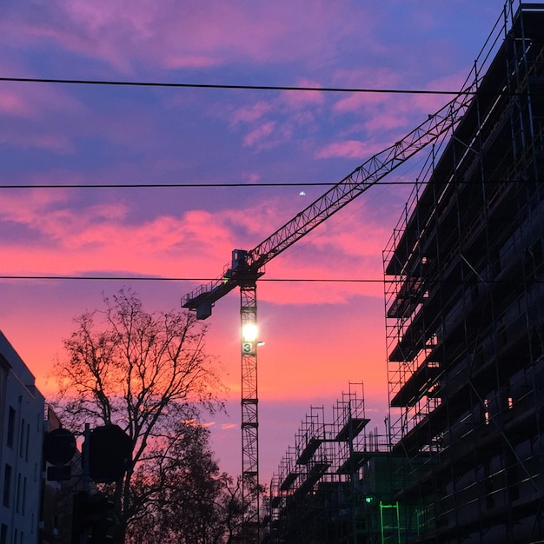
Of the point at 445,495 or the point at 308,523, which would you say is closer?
the point at 445,495

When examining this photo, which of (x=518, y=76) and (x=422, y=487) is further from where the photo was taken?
(x=422, y=487)

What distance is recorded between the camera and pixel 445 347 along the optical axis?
35.8 meters

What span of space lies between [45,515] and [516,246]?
39795 millimetres

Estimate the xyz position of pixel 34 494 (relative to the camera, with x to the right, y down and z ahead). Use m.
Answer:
(-12.82, 12.03, 48.88)

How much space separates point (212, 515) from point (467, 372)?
25085 mm

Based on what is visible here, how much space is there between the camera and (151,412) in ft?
147

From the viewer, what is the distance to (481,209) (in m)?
32.2

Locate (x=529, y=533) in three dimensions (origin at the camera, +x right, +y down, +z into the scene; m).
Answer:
(7.82, 7.92, 27.48)

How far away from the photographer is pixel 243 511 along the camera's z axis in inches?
2319

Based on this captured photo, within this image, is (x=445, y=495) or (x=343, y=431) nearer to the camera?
(x=445, y=495)

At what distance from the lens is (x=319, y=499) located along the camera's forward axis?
76188mm

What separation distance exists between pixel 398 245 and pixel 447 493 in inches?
497

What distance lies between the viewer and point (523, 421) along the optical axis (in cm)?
2489

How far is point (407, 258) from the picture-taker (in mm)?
43750

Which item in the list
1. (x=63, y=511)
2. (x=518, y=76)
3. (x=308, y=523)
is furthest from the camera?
(x=308, y=523)

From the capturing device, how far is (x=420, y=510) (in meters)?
42.9

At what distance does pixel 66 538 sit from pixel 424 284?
4729 cm

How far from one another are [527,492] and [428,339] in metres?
12.8

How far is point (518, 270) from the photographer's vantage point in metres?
27.5

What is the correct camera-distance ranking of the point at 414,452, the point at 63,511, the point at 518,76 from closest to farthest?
the point at 518,76 < the point at 414,452 < the point at 63,511

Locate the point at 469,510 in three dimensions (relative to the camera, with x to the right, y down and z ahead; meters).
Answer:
(7.49, 9.04, 34.31)

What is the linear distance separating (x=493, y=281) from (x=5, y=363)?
891 inches
